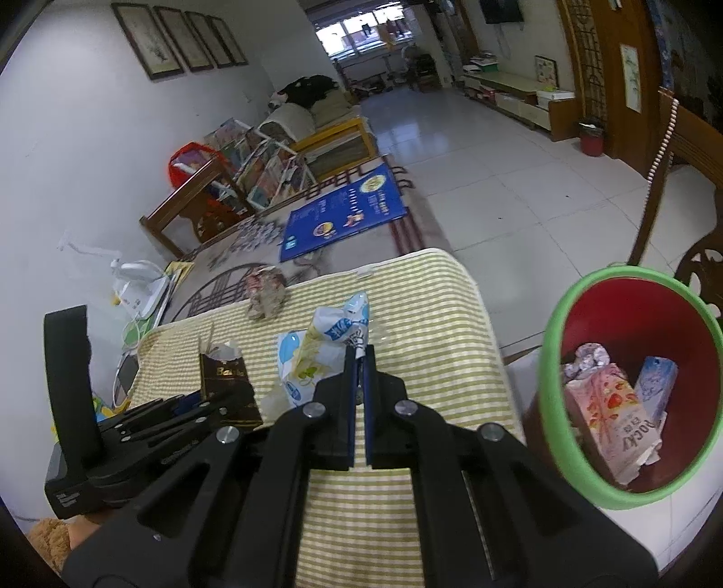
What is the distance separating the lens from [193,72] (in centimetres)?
122.6

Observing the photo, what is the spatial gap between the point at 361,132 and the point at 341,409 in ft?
6.697

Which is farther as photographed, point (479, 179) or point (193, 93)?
point (479, 179)

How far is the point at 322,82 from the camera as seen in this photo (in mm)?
2755

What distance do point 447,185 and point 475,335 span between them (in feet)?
5.721

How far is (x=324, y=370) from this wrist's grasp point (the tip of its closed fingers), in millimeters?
23

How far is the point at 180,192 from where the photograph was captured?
87.8 centimetres

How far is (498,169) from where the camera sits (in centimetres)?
168.8

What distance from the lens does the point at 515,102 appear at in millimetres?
1919

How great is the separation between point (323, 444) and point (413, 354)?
239 mm

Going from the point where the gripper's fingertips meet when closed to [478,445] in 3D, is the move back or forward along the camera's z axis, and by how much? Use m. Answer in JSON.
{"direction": "back", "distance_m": 0.066}

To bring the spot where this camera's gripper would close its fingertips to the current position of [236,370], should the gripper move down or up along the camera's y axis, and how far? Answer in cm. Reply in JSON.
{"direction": "down", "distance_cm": 3.2}

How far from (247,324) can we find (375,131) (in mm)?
3287

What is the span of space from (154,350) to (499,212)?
1680 mm

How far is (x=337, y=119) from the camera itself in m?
2.792

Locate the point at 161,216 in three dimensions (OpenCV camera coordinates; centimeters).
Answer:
(-75.3, -25.4, 83.6)

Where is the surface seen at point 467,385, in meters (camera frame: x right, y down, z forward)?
(0.107, 0.100, 0.249)

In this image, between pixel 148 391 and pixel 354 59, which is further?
pixel 354 59

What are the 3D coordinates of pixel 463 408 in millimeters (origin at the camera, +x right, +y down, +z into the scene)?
(99, 119, 235)

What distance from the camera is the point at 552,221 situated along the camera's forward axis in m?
1.222

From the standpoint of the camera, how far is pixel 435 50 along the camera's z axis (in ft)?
10.550

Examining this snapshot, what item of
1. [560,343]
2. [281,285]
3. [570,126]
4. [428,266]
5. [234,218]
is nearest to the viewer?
[560,343]

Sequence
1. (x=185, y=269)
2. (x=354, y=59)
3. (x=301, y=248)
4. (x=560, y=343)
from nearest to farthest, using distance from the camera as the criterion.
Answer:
(x=560, y=343) → (x=301, y=248) → (x=185, y=269) → (x=354, y=59)

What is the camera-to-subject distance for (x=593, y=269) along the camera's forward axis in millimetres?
949

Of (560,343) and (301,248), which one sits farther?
(301,248)

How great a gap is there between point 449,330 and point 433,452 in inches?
9.81

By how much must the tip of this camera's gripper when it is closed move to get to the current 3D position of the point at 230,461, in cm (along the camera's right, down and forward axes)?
(-3.5, 1.0, -7.2)
